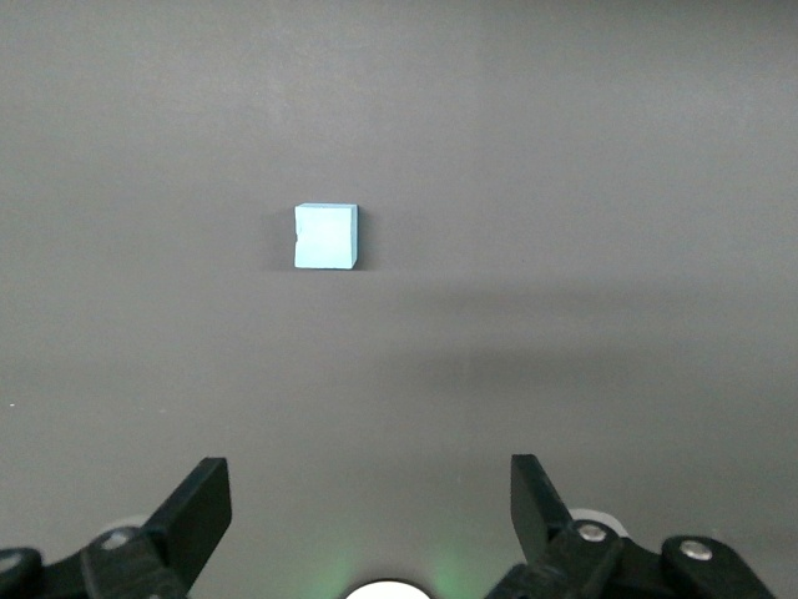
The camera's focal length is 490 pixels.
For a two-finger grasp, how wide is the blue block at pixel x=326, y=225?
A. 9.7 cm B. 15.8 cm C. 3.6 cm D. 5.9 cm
D. 5.9 cm
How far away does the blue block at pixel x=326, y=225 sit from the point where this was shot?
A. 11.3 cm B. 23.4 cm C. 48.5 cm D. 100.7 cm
C. 48.5 cm
